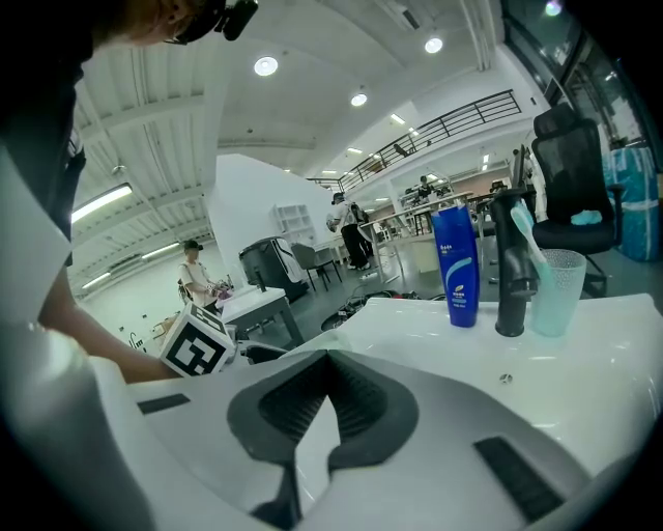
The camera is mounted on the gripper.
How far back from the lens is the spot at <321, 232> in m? About 4.03 meters
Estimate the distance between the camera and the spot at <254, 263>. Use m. About 2.06 meters
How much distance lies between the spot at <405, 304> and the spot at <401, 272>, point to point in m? About 1.79 meters
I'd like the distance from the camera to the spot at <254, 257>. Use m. About 2.05 meters
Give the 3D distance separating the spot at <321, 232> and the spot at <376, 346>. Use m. About 3.96 meters
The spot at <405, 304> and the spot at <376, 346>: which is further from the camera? The spot at <405, 304>
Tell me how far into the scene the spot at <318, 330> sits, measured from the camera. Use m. About 1.25 meters
